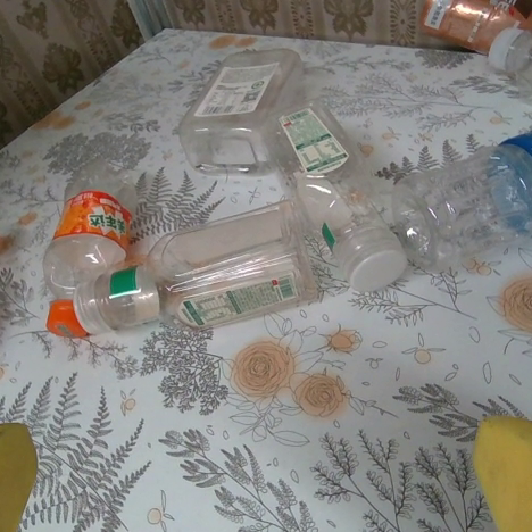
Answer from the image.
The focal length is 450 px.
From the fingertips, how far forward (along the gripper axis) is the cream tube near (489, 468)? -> Not in view
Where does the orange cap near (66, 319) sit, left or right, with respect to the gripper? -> Left
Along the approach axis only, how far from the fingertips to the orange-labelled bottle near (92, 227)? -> 0.256 m
